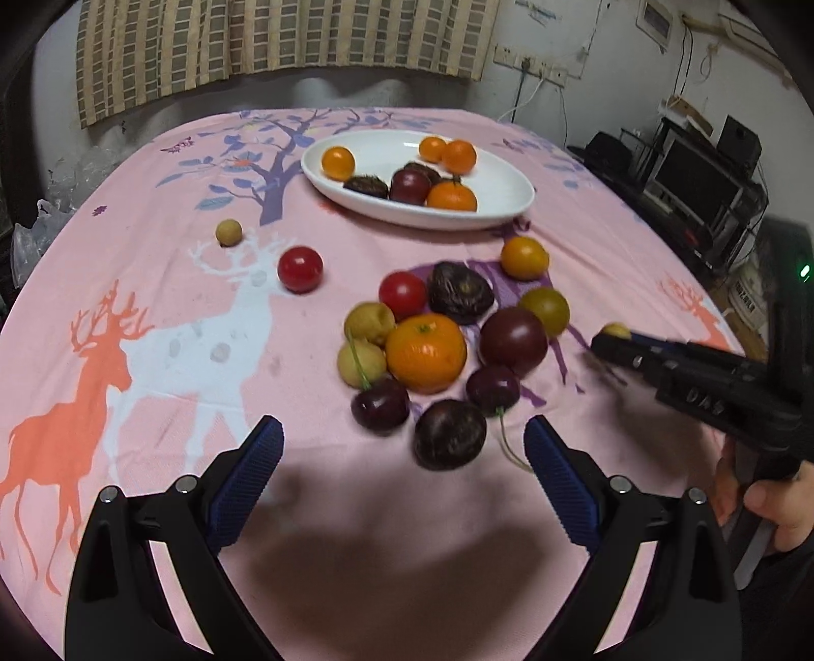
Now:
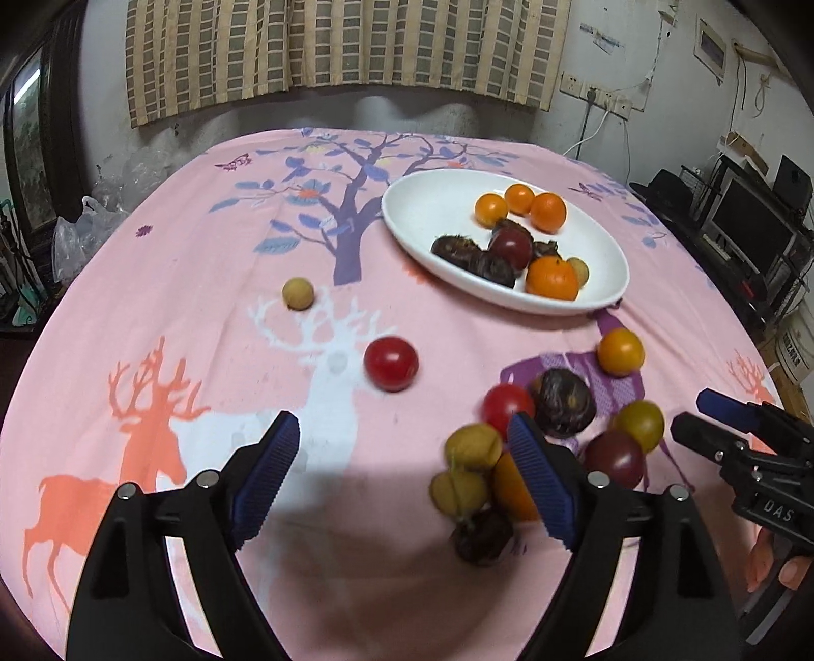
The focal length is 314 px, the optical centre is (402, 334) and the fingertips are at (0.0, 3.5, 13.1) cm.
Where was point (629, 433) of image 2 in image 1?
[528, 311]
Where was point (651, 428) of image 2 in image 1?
[552, 309]
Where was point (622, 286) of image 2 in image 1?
[525, 203]
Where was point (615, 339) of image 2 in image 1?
[515, 244]
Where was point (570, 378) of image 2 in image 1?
[461, 268]
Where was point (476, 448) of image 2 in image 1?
[368, 318]
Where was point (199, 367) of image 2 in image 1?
[146, 298]
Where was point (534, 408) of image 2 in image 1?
[428, 294]
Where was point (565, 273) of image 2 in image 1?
[464, 194]
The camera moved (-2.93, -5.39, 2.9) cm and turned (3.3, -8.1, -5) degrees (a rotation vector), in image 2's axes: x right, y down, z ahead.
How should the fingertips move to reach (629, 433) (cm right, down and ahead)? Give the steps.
Same point in image 1: (528, 311)
Lens distortion: too large to triangulate
Estimated depth ≈ 13.6 cm
Right of the camera ≈ 12.8 cm
Down from the camera ≈ 5.6 cm
From the fingertips = (right, down, depth) - fingertips = (12.8, 5.6, 13.6) - (0.0, 3.5, 13.1) = (12.8, 2.1, 0.5) cm
Would the fingertips close on that exact spot? no
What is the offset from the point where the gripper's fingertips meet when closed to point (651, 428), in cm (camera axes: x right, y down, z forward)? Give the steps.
Same point in image 1: (552, 309)
Lens distortion: too large to triangulate
Estimated depth ≈ 13.8 cm
Right of the camera ≈ 15.0 cm
Down from the camera ≈ 5.6 cm
From the fingertips = (right, down, depth) - fingertips = (15.0, 5.6, 13.8) - (0.0, 3.5, 13.1) = (15.0, 2.1, 0.7) cm
Would the fingertips close on that exact spot? no
